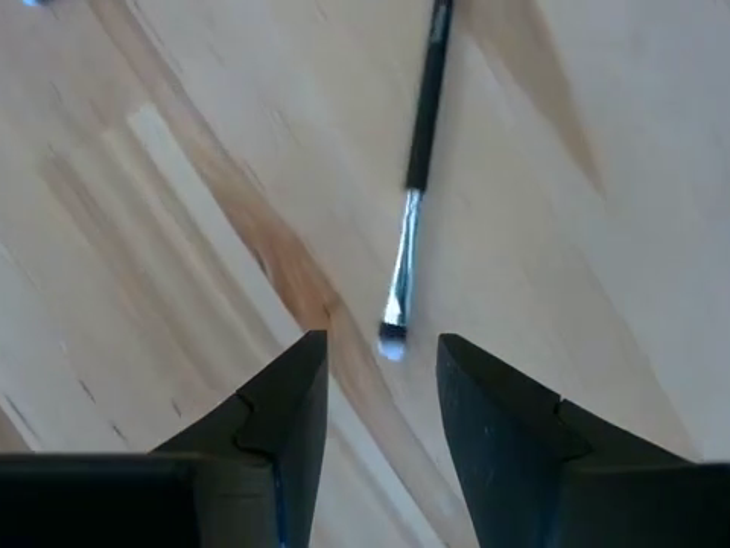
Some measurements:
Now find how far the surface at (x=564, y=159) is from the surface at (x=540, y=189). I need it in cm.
1.3 centimetres.
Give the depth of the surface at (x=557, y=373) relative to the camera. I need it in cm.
16.4 centimetres.
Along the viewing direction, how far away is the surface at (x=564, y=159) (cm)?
16.3 centimetres.
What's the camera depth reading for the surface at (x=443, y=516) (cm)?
16.0 centimetres.
